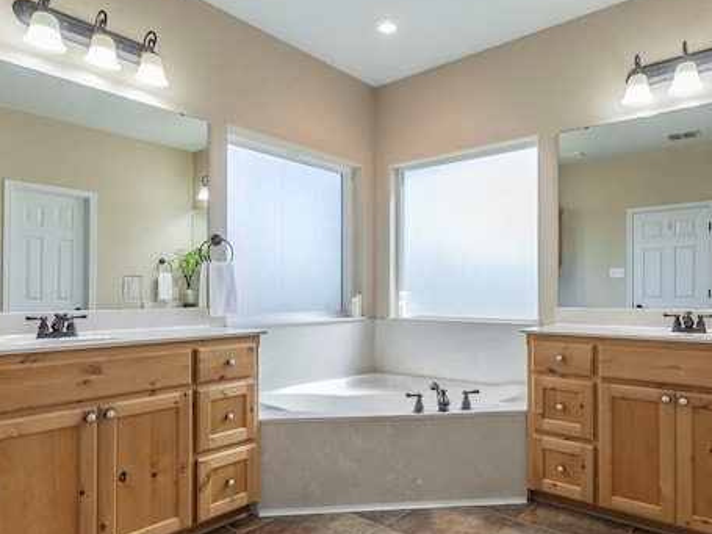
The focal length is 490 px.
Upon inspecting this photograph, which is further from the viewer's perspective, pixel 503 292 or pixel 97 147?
pixel 503 292

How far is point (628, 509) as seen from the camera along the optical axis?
213 cm

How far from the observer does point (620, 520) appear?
7.19ft

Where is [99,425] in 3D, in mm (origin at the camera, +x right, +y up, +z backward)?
(-951, -593, -1880)

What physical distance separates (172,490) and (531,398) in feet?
5.70

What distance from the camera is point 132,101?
2.55 m

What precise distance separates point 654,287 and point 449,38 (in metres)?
1.95

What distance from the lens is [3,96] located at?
220 centimetres

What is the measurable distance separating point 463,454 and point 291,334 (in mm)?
1349

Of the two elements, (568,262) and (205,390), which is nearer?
(205,390)

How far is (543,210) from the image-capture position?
2.99 metres

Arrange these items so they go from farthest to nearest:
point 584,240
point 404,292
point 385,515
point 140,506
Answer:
point 404,292 → point 584,240 → point 385,515 → point 140,506

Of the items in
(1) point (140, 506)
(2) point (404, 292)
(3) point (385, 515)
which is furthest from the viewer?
(2) point (404, 292)

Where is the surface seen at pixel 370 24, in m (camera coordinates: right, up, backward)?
(0.09, 1.45, -3.01)

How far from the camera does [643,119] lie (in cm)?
262

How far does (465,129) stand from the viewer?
3.38 metres

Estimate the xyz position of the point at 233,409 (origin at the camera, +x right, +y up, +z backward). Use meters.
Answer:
(-0.56, -0.67, -2.32)

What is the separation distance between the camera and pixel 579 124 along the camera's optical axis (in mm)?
2848

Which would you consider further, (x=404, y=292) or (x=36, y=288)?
(x=404, y=292)

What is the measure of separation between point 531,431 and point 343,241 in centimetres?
199

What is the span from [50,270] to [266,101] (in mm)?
1597

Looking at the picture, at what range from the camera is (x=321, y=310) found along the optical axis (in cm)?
364

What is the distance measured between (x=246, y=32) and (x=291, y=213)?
3.75 ft
